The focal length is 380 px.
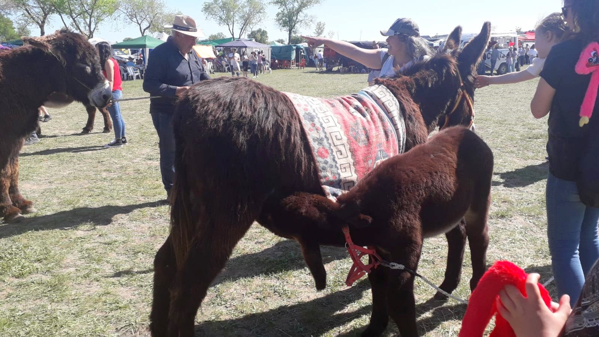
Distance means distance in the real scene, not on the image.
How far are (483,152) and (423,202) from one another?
0.79 meters

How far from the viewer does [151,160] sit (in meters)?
7.30

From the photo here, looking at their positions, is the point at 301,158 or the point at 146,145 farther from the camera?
the point at 146,145

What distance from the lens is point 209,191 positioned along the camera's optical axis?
2082 millimetres

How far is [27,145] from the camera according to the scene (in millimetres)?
8523

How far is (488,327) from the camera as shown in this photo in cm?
263

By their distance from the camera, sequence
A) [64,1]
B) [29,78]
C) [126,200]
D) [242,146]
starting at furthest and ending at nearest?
[64,1]
[126,200]
[29,78]
[242,146]

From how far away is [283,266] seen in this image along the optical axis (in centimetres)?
360

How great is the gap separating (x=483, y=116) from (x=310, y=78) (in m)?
17.2

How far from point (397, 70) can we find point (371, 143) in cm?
104

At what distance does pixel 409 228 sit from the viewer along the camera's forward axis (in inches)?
85.7

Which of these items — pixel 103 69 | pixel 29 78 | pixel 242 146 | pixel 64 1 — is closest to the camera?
pixel 242 146

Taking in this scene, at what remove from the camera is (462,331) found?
1.23 m

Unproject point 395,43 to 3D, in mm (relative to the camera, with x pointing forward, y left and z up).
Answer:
(3797, -947, 1235)

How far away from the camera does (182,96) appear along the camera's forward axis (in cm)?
226

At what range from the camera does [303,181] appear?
2266 millimetres

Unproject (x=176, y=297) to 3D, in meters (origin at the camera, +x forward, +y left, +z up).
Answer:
(2.08, 0.67, -0.70)

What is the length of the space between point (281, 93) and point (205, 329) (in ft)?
5.73

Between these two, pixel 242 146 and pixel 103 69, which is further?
pixel 103 69

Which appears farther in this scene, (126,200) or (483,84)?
(126,200)

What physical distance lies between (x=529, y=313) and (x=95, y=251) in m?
3.95

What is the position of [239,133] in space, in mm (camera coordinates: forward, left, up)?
(2086, 326, 190)

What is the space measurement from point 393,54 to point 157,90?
8.38ft
